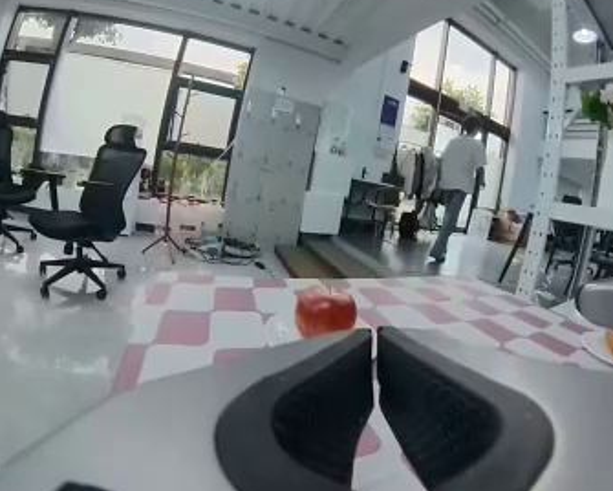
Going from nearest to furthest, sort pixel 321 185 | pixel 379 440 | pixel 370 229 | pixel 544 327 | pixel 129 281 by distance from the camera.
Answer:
pixel 379 440, pixel 544 327, pixel 129 281, pixel 321 185, pixel 370 229

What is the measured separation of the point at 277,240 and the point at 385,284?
9.323 feet

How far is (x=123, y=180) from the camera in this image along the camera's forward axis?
1875 millimetres

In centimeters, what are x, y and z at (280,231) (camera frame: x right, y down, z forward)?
(-31.2, -16.3, 340.0)

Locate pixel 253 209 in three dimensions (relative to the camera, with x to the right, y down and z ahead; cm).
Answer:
(-62.0, -40.4, 324.4)

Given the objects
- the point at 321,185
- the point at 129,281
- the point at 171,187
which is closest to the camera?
the point at 129,281

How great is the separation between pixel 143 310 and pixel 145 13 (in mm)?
4055

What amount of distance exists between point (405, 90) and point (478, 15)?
2.587 metres

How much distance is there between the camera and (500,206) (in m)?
4.980

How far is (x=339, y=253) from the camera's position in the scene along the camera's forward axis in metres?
2.999

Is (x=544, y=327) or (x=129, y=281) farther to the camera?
(x=129, y=281)

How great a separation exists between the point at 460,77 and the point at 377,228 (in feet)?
11.805

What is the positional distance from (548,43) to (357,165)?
538.2 cm

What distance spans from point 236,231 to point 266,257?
0.482m

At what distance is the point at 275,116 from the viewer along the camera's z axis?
3019 mm

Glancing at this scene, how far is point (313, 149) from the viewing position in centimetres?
327.6

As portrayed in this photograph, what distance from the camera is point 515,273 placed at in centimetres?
263.6

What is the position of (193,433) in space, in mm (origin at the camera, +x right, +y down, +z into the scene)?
(-29, 46, 63)

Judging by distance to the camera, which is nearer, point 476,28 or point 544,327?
point 544,327

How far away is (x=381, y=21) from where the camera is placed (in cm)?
234.4

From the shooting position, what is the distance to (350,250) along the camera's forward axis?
3.093 m

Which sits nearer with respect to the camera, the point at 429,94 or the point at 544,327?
the point at 544,327

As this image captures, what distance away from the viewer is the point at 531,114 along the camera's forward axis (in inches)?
174.86
